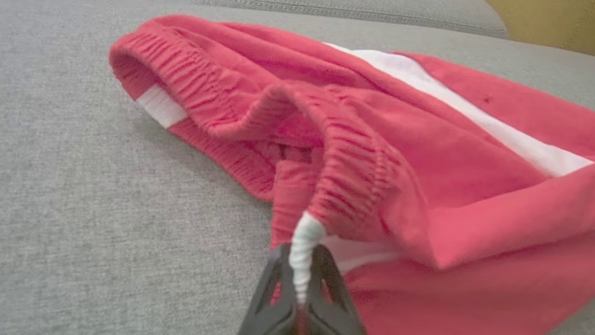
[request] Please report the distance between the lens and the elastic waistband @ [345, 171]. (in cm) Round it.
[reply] 10cm from the camera.
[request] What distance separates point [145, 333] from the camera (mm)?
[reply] It's 105mm away.
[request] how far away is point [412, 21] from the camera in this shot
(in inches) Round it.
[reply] I'd say 23in.
